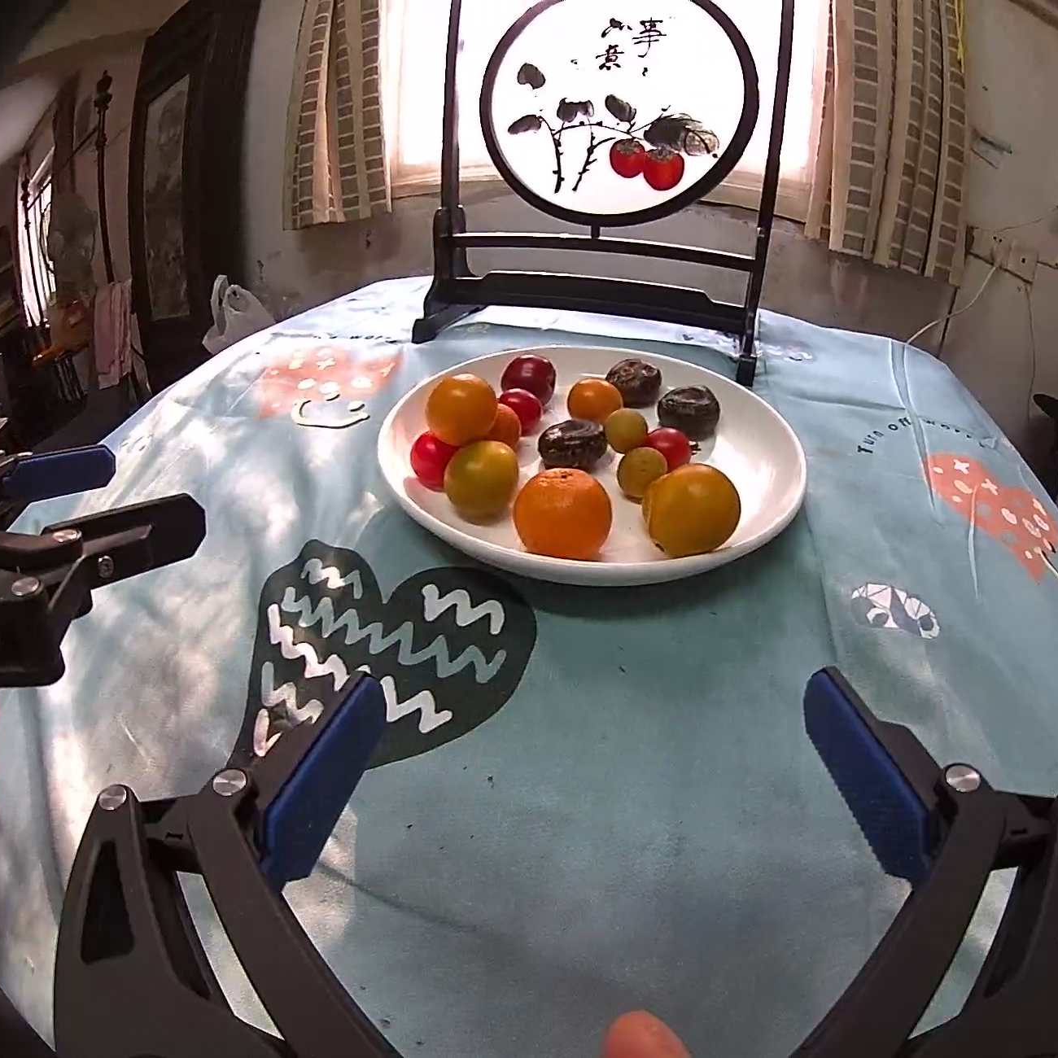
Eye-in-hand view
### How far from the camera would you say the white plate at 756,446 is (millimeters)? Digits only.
322

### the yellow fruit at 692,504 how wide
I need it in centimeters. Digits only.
4

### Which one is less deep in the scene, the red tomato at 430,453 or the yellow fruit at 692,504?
yellow fruit

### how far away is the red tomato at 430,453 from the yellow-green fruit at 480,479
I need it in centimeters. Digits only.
4

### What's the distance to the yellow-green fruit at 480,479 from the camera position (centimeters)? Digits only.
24

